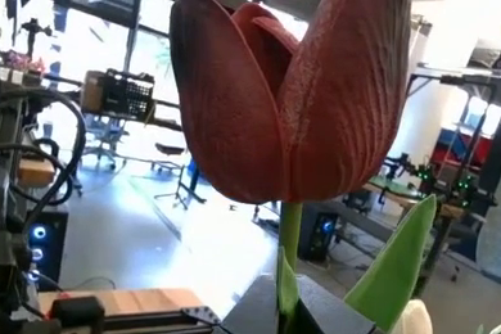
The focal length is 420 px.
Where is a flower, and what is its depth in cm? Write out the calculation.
Pixel: (292, 104)
Endpoints: (180, 100), (404, 100)
Size in the image = 404 - 180 = 224 px
Real size ≈ 4.8 cm
Distance = focal length · real size / size in the image = 420 · 4.8 / 224 = 9.0 cm
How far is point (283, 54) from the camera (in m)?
0.09
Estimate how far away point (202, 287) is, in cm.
278.8
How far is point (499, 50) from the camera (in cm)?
515.6
